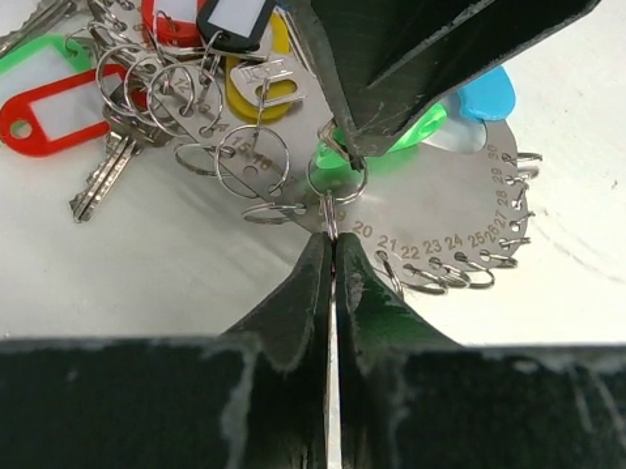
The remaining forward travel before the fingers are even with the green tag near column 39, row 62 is 6.2 centimeters.
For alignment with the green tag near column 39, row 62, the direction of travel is left.
